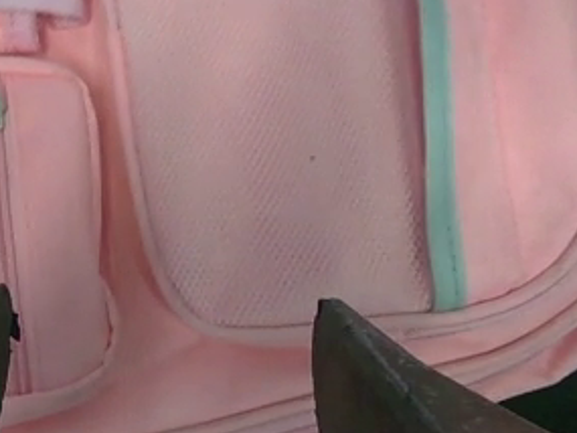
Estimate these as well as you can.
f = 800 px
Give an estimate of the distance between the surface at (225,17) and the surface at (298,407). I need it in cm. About 12.4 centimetres.
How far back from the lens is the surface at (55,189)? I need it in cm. About 23.4 centimetres.
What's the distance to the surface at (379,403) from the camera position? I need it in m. About 0.100 metres.
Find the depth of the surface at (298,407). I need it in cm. About 25.5 centimetres.
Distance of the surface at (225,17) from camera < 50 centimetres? Yes.
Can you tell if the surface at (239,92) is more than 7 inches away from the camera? Yes.
